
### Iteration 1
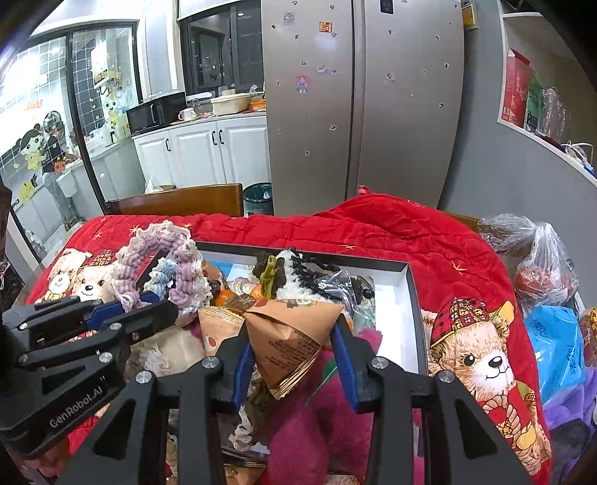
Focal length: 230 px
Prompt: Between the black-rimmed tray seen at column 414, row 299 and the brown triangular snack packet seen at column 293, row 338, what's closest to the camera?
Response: the brown triangular snack packet

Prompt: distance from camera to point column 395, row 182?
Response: 994 mm

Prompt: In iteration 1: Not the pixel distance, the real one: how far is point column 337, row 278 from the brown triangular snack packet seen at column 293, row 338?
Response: 116 mm


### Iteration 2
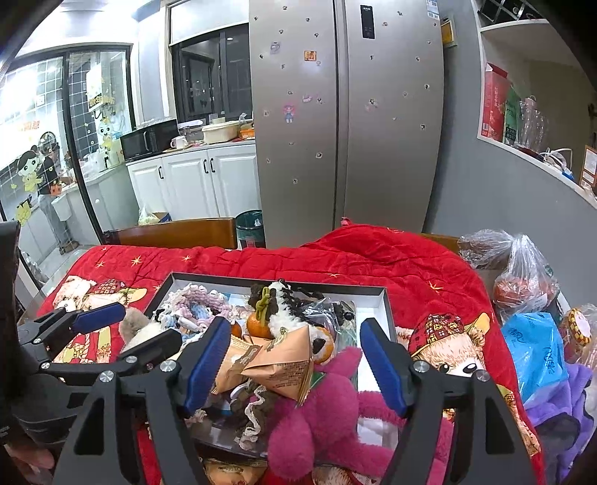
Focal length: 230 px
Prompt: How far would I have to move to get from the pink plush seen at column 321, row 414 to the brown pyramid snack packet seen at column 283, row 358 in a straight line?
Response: 55 mm

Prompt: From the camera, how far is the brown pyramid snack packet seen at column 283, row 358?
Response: 132 mm

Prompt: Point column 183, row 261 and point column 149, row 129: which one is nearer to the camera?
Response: point column 183, row 261

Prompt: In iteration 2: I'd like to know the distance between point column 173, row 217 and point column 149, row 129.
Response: 803 mm

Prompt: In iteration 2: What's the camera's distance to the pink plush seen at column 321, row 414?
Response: 134 mm


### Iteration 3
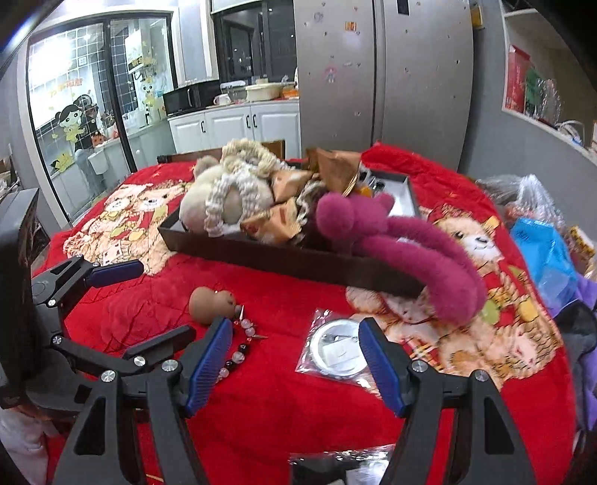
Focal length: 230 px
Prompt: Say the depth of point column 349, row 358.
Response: 162 mm

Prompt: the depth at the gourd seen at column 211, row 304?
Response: 185 mm

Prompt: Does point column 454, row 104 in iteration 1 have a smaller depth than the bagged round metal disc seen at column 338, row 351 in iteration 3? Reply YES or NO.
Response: NO

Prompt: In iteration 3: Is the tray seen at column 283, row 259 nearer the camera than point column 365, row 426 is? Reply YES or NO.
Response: NO

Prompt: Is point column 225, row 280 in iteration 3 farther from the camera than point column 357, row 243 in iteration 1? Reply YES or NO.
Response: NO

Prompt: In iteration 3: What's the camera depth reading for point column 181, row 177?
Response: 451 mm

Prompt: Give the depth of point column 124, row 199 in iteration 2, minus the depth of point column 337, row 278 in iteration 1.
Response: 1516 mm

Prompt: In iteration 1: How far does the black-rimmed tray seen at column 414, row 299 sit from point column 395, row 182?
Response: 962 mm

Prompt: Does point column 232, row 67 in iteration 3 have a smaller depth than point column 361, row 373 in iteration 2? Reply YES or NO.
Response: NO

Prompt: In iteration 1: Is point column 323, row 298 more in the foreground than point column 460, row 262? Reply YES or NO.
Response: YES

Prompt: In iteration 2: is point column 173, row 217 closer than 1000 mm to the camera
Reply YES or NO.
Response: NO

